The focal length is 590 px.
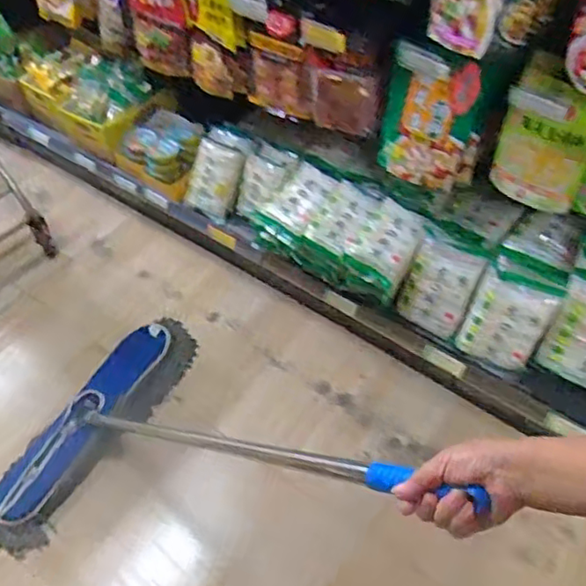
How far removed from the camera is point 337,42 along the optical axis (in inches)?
46.48

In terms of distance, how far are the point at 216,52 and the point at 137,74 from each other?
2.289 ft

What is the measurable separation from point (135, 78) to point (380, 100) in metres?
1.232

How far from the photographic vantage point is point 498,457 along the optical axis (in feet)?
1.589

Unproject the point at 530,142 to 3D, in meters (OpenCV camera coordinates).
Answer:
(0.499, -0.314, 1.213)

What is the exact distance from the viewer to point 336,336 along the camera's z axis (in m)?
1.741

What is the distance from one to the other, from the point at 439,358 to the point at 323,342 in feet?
1.184

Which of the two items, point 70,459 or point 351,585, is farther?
point 70,459

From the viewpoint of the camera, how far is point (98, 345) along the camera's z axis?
72.02 inches

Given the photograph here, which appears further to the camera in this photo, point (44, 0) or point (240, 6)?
point (44, 0)

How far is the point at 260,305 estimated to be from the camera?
1826 mm

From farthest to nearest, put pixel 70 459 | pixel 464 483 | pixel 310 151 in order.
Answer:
pixel 310 151
pixel 70 459
pixel 464 483

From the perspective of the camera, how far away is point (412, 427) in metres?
1.566

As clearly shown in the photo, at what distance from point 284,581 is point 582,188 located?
3.604ft

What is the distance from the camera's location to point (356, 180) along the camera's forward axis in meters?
1.653

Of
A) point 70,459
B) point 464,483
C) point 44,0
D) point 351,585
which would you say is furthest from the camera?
point 44,0

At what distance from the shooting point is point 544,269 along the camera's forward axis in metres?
1.340

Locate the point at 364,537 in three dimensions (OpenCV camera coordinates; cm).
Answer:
(17.4, 58.3, 140.5)

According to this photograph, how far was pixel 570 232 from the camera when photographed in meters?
1.408

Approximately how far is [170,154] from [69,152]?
544mm

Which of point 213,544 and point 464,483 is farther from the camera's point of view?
point 213,544

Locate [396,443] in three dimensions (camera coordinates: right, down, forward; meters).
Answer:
(0.276, 0.399, 1.550)

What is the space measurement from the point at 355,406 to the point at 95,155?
1311 mm
